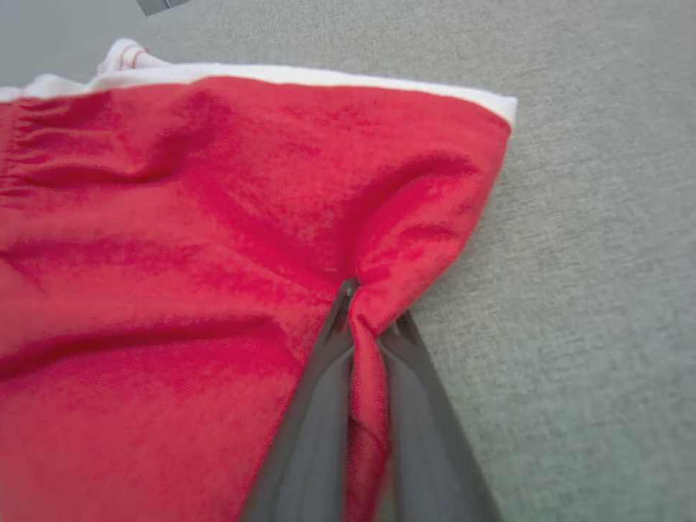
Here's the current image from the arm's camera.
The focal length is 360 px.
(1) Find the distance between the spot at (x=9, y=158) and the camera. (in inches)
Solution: 4.0
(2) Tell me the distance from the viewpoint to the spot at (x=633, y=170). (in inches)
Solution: 4.1
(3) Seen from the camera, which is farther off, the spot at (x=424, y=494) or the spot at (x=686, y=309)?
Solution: spot at (x=686, y=309)
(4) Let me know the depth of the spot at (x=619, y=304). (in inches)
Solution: 3.4
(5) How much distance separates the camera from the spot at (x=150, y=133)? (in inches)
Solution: 4.1
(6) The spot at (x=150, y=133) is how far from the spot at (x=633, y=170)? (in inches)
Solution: 5.7
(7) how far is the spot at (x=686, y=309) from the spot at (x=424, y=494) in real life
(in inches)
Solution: 3.2
